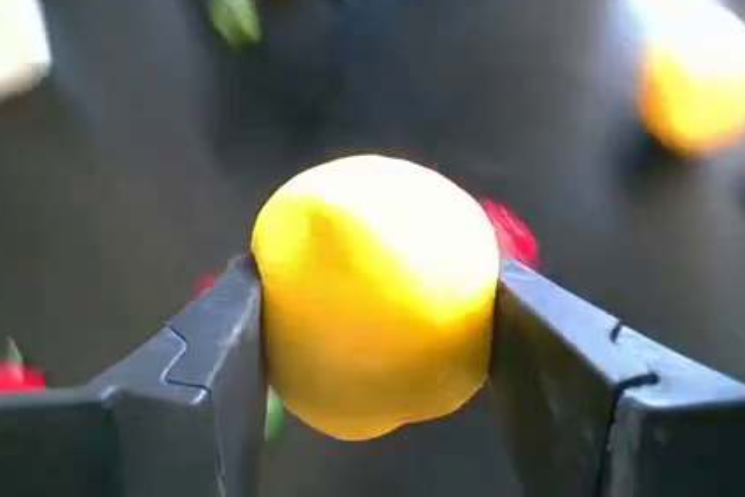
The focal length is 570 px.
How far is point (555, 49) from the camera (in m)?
0.361
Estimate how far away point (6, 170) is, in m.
0.340
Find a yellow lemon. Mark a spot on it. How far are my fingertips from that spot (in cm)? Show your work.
Where the fingertips would meet: at (392, 278), depth ≈ 10.9 cm
Yellow lemon: at (375, 317), depth ≈ 8.6 cm
Ahead = object depth − fingertip depth = 8.6 − 10.9 = -2.3 cm
Right of the fingertips ≈ -0.5 cm
Down from the fingertips ≈ 0.2 cm
Straight-line distance = √(ahead² + right² + down²) = √((-2.3)² + (-0.5)² + 0.2²) = 2.4 cm
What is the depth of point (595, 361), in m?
0.065
